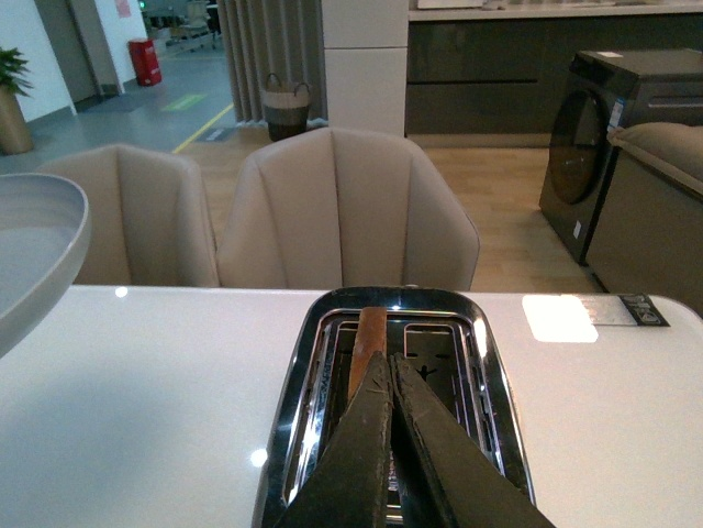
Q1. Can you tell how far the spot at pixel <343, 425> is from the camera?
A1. Approximately 74 millimeters.

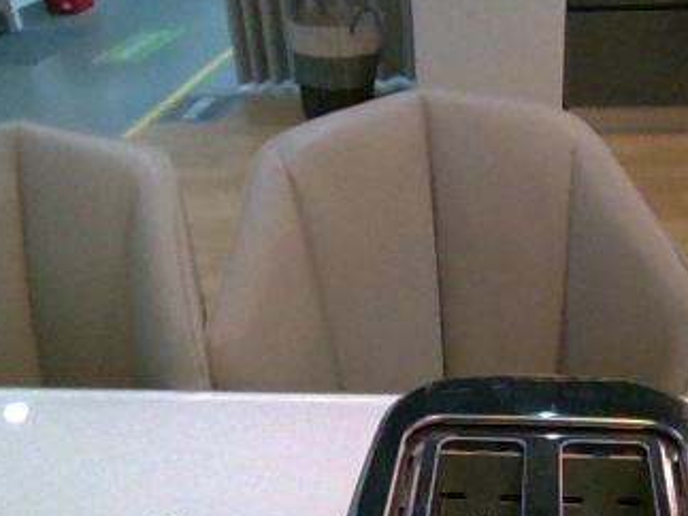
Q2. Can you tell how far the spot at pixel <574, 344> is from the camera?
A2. Approximately 900 millimeters.

